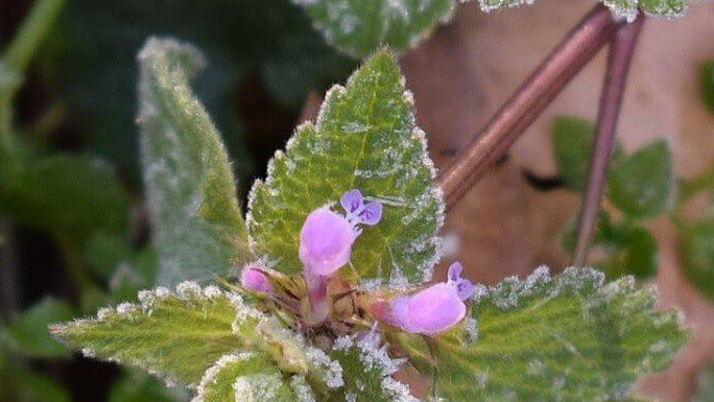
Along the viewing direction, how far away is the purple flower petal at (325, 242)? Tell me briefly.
Maybe 11.0 cm.
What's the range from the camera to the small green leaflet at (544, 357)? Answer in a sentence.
It's about 11.9 cm away.
